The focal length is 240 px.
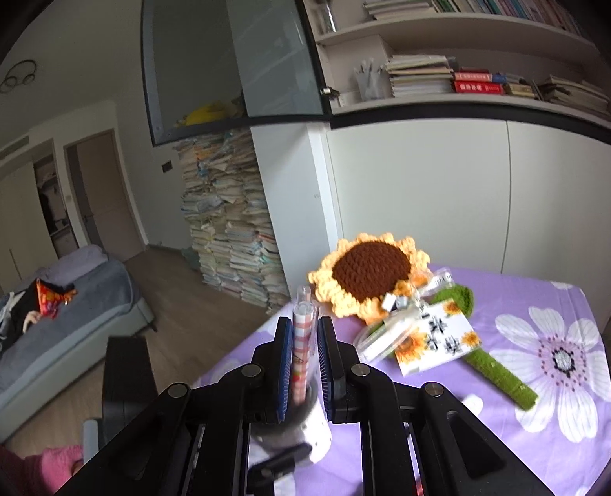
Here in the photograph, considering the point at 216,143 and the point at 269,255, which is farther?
the point at 216,143

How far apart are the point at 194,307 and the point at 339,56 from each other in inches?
60.92

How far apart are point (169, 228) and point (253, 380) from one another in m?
2.885

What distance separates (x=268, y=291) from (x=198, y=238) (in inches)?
25.20

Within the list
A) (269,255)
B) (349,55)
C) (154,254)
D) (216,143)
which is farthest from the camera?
(154,254)

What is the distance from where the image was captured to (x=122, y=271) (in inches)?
42.96

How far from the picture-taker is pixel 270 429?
0.427 feet

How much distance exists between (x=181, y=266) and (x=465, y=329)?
238.3cm

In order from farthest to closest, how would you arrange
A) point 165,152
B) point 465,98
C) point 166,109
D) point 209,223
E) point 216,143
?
1. point 165,152
2. point 209,223
3. point 216,143
4. point 465,98
5. point 166,109

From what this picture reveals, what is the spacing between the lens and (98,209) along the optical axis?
2.557m

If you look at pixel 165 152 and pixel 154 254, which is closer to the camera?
pixel 165 152

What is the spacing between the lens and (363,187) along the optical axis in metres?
0.679

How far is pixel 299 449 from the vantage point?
0.130 meters

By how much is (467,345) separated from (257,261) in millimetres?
1045

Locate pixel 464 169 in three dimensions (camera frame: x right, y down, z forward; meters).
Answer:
(0.396, -0.200, 0.487)

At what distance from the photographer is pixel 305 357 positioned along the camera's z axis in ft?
0.390

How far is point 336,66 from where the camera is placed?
617 millimetres

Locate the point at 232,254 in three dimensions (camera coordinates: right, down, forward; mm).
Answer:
(-397, 32, 1286)

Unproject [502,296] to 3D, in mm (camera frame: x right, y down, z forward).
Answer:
(338, 77, 306)

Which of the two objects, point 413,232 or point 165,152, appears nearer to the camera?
point 413,232

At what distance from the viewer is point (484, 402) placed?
0.549ft

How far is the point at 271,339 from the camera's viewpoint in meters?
0.349

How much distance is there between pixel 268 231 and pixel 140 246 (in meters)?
3.238
